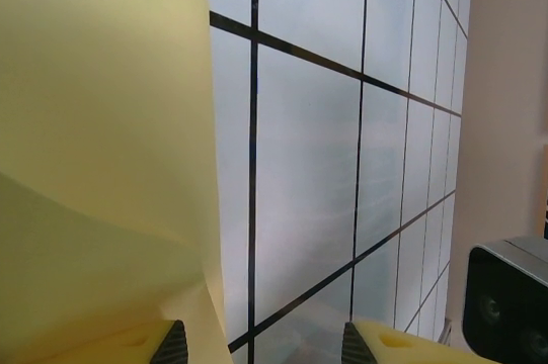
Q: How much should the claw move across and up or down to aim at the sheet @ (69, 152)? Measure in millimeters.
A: 36 millimeters left, then 47 millimeters up
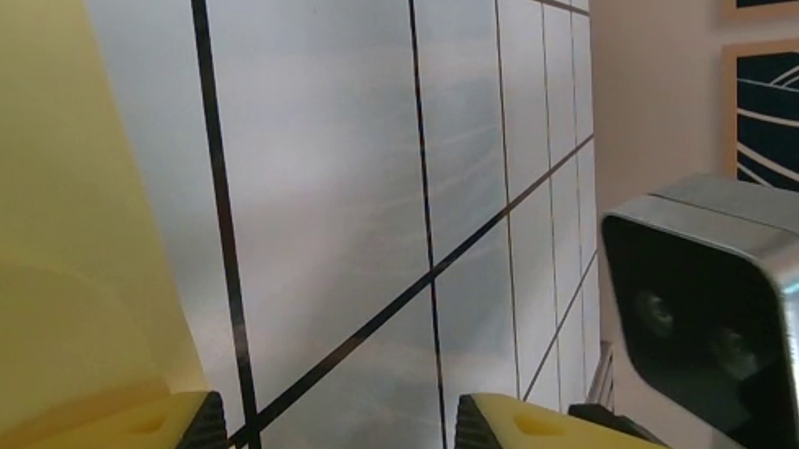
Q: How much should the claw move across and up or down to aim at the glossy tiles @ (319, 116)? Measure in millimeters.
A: 4 millimeters left, then 20 millimeters up
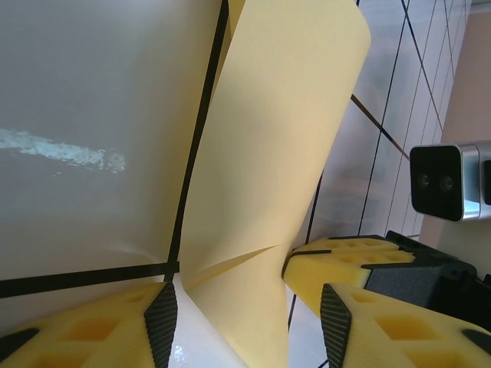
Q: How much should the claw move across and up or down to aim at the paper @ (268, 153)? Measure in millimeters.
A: 8 millimeters right, then 31 millimeters up
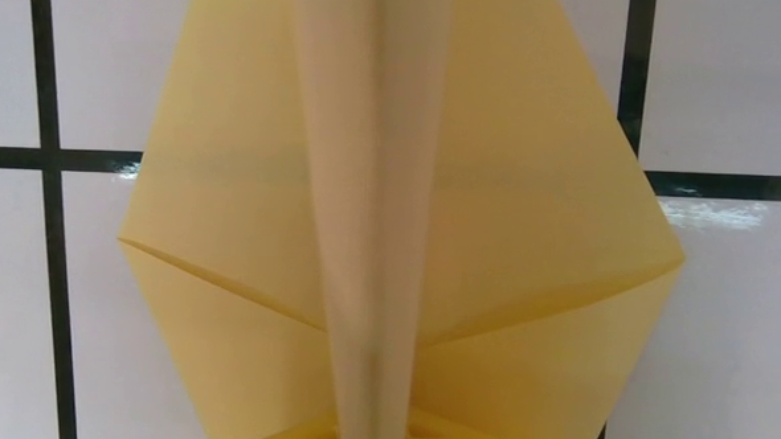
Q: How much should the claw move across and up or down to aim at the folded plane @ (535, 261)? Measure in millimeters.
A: 26 millimeters right, then 31 millimeters up
